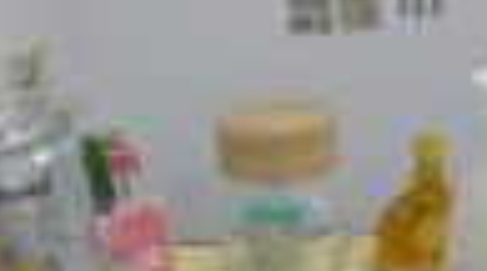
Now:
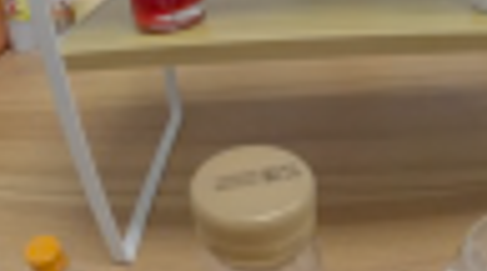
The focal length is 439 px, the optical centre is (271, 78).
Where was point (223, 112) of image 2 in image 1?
out of view
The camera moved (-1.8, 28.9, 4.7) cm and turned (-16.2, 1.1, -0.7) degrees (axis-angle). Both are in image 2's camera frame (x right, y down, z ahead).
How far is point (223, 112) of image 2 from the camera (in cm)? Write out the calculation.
Match in image 1: out of view, so can't triangulate
Depth by eye ~ 45.6 cm
